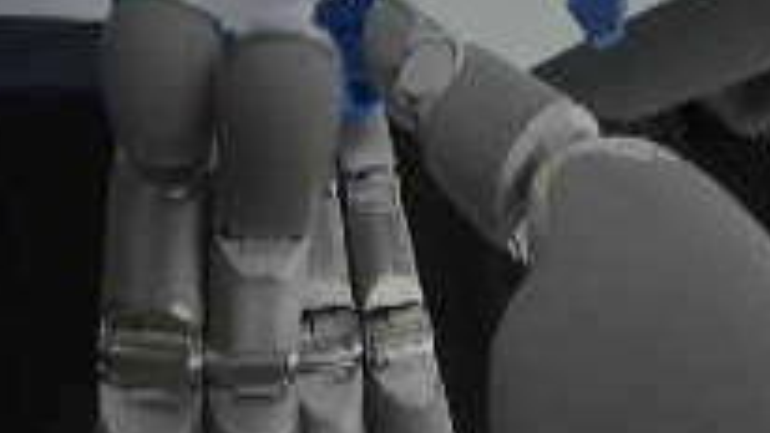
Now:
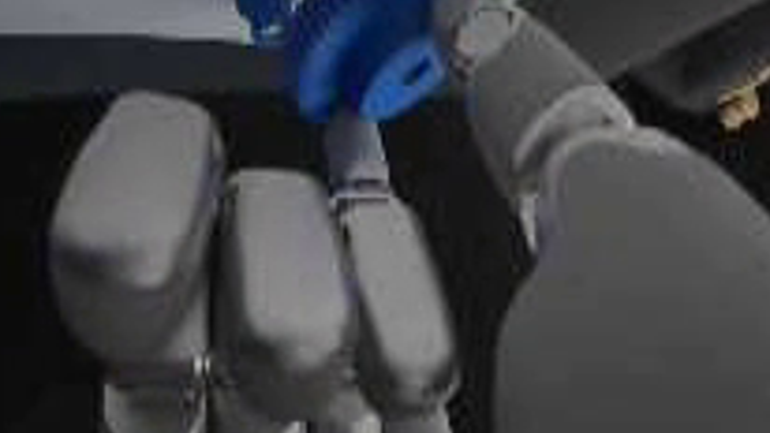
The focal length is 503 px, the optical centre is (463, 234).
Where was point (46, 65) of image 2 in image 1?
[62, 54]
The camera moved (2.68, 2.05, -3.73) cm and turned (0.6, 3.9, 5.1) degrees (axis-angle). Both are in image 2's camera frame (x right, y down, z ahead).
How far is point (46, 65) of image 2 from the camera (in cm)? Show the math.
Same point in image 1: (62, 54)
Lens distortion: too large to triangulate
Depth by eye ≈ 14.8 cm
